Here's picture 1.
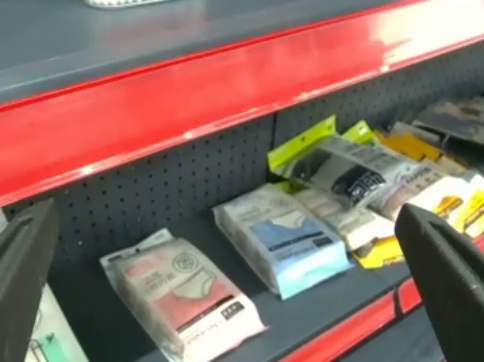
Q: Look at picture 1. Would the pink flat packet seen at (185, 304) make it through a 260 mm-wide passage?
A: Yes.
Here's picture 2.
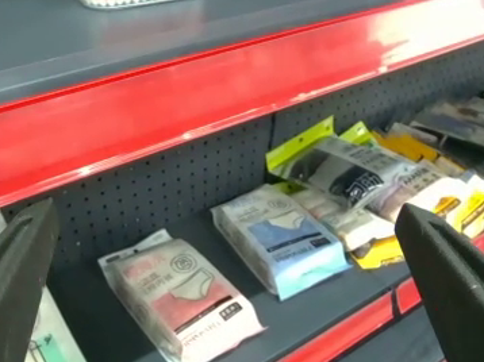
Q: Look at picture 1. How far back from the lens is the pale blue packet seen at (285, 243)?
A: Approximately 647 mm.
